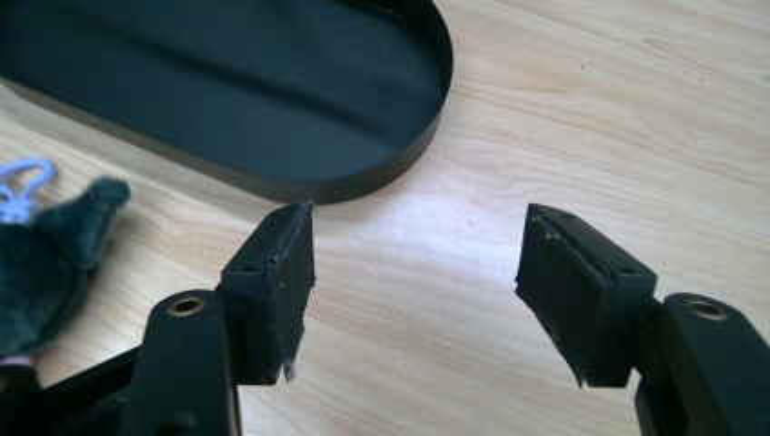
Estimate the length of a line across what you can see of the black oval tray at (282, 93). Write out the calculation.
Physical size ~ 22.7 cm
Edges: (37, 101), (442, 101)
Apparent size = 442 - 37 = 405 px
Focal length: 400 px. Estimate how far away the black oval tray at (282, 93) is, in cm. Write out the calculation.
Depth = focal length * physical size / apparent size = 400 * 22.7 / 405 = 22.4 cm
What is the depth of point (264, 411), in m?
0.175
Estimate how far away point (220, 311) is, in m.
0.066
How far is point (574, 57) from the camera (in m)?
0.252
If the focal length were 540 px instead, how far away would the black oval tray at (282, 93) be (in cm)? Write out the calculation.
Depth = focal length * physical size / apparent size = 540 * 22.7 / 405 = 30.3 cm
